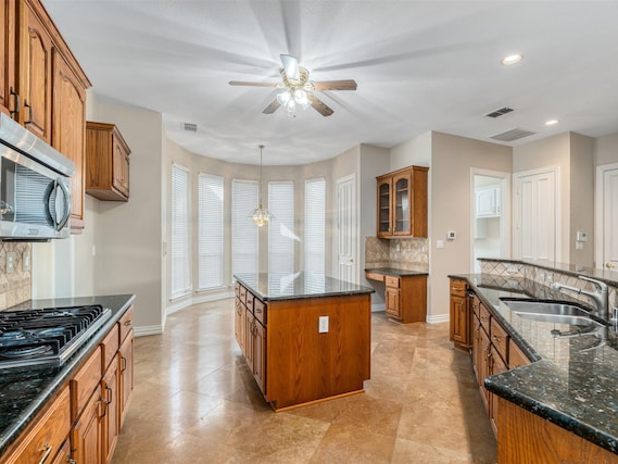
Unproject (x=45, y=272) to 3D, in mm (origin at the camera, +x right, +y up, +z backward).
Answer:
(-2078, -318, -2625)

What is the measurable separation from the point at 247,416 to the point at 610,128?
6.01 m

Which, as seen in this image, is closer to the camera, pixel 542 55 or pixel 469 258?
pixel 542 55

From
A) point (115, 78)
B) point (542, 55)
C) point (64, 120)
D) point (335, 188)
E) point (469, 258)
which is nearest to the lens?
point (64, 120)

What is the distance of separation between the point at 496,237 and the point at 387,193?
3058 millimetres

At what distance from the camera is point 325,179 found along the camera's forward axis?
6873 millimetres

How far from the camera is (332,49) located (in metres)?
2.75

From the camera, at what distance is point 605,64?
2879 mm

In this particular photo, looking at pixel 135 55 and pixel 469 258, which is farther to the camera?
pixel 469 258

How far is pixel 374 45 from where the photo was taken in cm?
267

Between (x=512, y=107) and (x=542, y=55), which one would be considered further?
(x=512, y=107)

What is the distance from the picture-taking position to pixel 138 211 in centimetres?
429

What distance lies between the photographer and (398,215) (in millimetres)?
5265

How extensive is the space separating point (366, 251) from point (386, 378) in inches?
113

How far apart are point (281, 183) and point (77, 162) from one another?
5180 millimetres

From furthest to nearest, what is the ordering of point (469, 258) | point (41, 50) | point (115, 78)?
1. point (469, 258)
2. point (115, 78)
3. point (41, 50)

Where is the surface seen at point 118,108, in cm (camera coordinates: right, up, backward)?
(-241, 158, -418)

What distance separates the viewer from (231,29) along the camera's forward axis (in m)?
2.53

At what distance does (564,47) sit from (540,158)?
2892mm

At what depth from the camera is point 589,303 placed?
6.75 feet

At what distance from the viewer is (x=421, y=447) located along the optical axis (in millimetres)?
2041

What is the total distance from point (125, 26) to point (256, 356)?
282cm

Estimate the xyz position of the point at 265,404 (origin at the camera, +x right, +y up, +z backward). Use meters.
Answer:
(-0.34, -1.39, -2.58)
